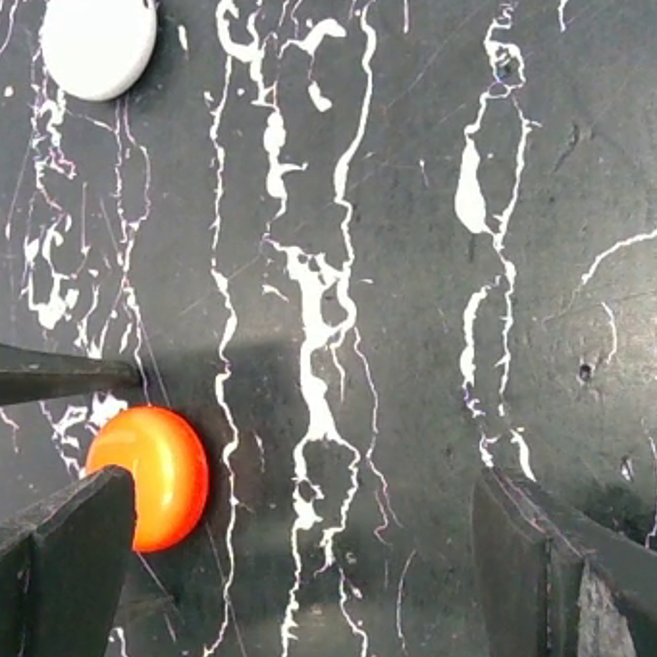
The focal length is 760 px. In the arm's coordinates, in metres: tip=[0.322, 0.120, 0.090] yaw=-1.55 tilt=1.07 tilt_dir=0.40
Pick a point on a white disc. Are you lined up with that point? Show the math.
White disc: at (99, 29)
Where the gripper would land if it went straight down: (459, 470)
Gap right in the picture ≈ -0.130 m
Gap up in the picture ≈ 0.159 m
Picture right, in the arm's axes = (cos(yaw), sin(yaw)) = (cos(-1.55), sin(-1.55)) = (0.021, -1.000)
Picture up, in the arm's axes = (-sin(yaw), cos(yaw)) = (1.000, 0.021)
Move = gap right · picture right + gap up · picture up = -0.130 · (0.021, -1.000) + 0.159 · (1.000, 0.021) = (0.156, 0.133) m
Goal = tip + move = (0.322, 0.120) + (0.156, 0.133) = (0.478, 0.253) m
Distance to move = √(0.156² + 0.133²) = 0.205 m
Lined up (within 0.02 m)? 0.205 ≥ 0.02, so no
